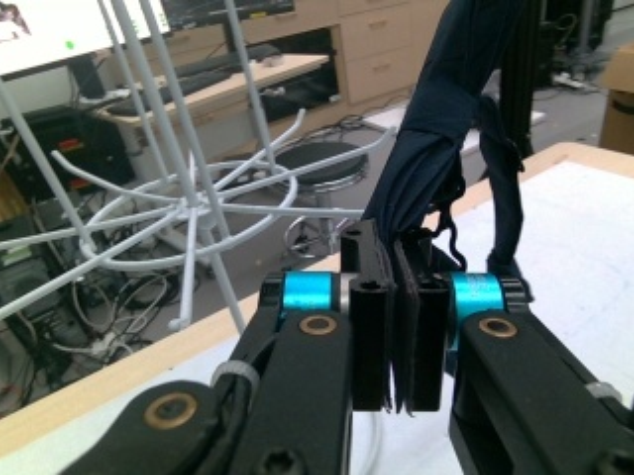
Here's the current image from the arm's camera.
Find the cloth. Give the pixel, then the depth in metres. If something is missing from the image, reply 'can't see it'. (x=436, y=127), 0.11 m
